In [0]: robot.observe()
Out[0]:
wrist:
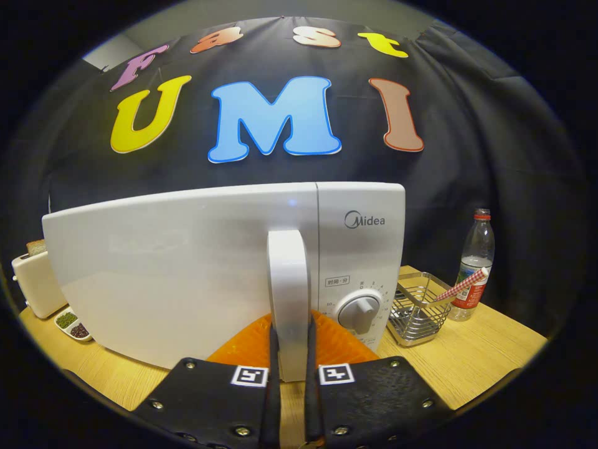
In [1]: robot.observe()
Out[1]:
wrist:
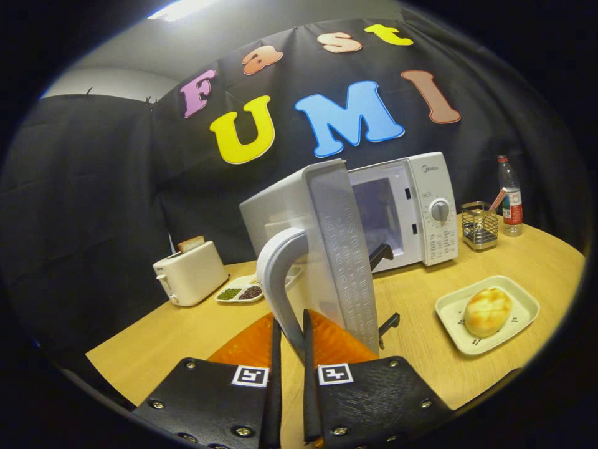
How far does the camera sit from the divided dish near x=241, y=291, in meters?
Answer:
approximately 0.491 metres
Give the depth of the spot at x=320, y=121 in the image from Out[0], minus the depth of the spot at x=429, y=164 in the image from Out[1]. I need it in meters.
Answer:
0.164 metres
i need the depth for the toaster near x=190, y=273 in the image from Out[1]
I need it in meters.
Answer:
approximately 0.500 metres
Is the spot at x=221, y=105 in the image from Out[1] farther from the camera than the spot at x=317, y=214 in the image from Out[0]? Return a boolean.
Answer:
true
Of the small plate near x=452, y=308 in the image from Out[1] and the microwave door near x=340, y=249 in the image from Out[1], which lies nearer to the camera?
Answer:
the microwave door
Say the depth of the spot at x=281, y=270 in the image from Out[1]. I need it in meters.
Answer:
approximately 0.111 metres
